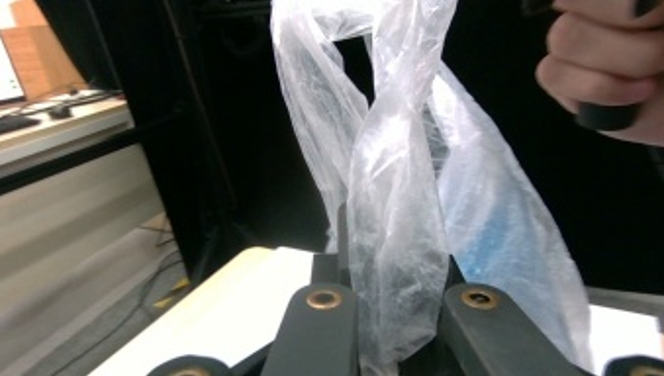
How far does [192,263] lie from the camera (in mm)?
1585

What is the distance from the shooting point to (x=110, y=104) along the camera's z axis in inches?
66.44

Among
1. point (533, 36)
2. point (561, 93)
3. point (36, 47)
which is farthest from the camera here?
point (36, 47)

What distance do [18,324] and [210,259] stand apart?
0.81m

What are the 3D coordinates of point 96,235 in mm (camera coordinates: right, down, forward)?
(-903, 186, 1632)

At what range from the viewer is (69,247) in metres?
1.53

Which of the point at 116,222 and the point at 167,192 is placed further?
the point at 116,222

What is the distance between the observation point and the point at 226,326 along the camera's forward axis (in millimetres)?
521

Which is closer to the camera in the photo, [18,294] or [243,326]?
[243,326]

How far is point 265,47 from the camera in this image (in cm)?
140.0

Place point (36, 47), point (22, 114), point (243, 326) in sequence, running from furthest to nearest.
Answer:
point (36, 47) > point (22, 114) > point (243, 326)

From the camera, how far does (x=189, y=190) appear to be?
60.29 inches

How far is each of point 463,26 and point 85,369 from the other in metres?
1.61

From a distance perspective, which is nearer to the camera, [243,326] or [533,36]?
[243,326]

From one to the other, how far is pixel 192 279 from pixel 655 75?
1.60 m

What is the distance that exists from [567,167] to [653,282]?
0.48m

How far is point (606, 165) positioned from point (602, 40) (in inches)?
48.03

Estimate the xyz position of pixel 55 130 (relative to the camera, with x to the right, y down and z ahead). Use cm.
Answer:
(-93.1, -19.4, 144.4)

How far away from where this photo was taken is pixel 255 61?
143.8cm

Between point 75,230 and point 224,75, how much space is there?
78.6 centimetres

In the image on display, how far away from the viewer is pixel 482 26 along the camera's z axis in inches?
44.89

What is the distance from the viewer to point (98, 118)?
5.217ft

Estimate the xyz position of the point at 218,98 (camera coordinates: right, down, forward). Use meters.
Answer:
(-0.405, -0.317, 1.534)
